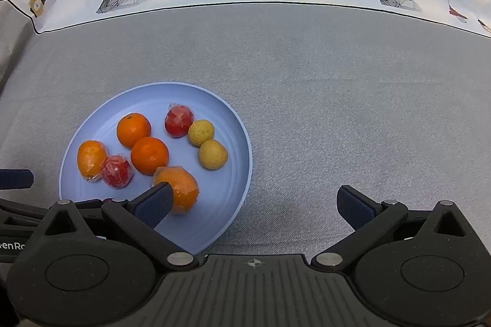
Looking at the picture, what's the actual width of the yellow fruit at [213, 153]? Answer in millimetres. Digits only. 27
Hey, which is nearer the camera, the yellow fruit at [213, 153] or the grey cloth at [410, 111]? yellow fruit
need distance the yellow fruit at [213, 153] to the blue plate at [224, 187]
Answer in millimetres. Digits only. 31
